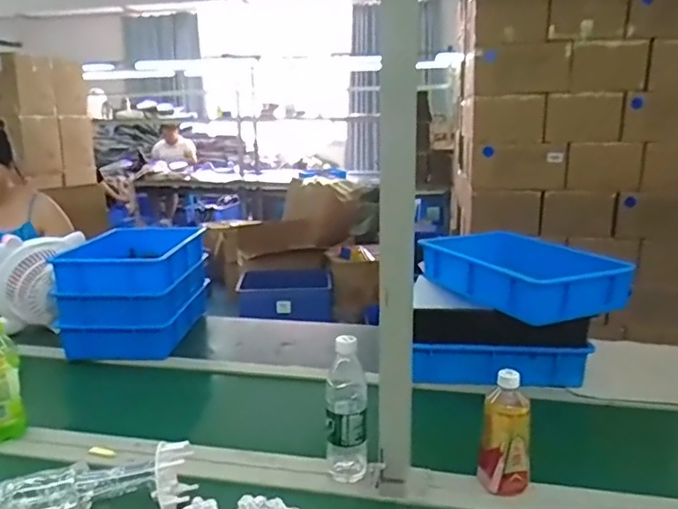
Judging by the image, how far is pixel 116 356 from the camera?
1.386 meters

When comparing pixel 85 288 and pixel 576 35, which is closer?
pixel 85 288

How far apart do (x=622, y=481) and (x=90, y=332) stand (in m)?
1.281

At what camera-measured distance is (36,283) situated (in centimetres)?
147.8

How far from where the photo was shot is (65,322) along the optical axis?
1375 mm

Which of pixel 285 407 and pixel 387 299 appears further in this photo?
pixel 285 407

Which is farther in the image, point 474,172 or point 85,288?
point 474,172

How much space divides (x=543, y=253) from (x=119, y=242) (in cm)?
103.3

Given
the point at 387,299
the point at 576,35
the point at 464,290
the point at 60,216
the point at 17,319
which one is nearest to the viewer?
the point at 387,299

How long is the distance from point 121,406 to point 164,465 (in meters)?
0.705

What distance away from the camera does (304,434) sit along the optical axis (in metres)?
1.415

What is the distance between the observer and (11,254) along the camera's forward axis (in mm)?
1444

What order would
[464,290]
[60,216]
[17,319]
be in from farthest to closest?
[60,216] → [17,319] → [464,290]

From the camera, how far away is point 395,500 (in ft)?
2.814

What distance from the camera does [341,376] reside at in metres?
0.900

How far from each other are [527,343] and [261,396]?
0.643 metres

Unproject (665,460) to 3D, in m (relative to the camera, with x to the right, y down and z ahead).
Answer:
(0.704, 0.445, 1.237)

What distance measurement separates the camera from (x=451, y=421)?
1.224 metres

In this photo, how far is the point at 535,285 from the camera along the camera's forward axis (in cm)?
113.7

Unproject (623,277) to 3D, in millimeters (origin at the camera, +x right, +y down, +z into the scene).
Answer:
(569, 47, 1146)

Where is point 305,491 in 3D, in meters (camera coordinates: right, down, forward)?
(-0.053, 0.366, 0.886)

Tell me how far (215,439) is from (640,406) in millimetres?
983

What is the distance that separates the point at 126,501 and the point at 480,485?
53.5 centimetres
